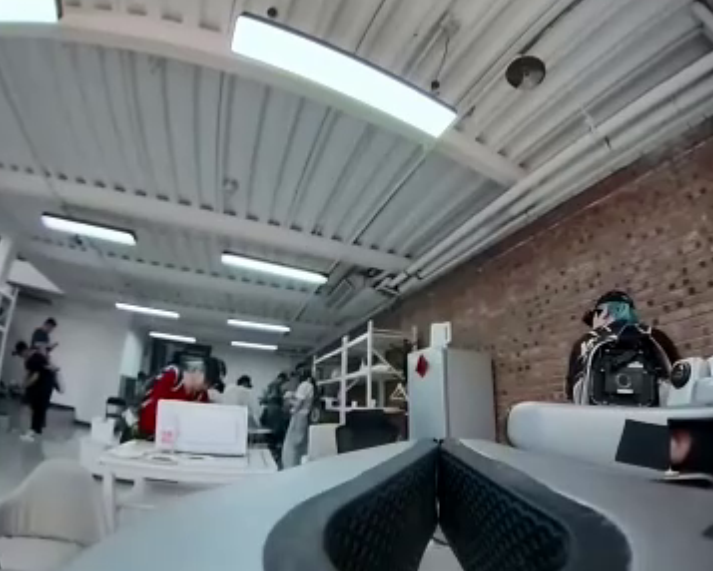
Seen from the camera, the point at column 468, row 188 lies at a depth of 2.6 metres.
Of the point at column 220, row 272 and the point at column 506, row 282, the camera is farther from the point at column 220, row 272.
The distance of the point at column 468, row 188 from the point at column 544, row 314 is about 1.3 metres.
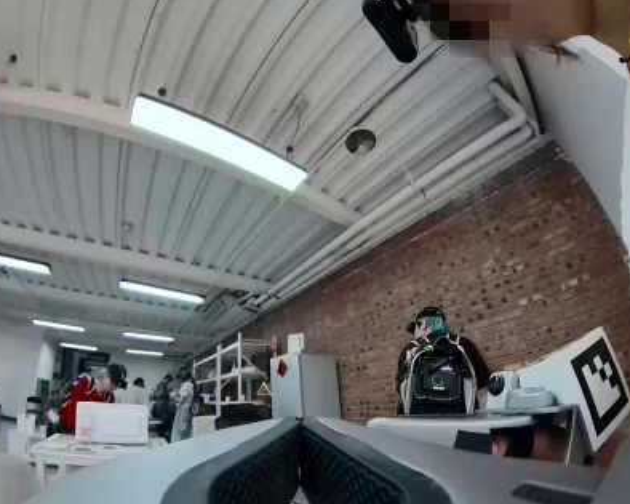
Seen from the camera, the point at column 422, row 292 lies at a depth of 2.1 metres.
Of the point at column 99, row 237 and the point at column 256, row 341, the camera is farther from the point at column 256, row 341.
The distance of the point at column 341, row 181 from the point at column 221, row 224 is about 1.4 metres.
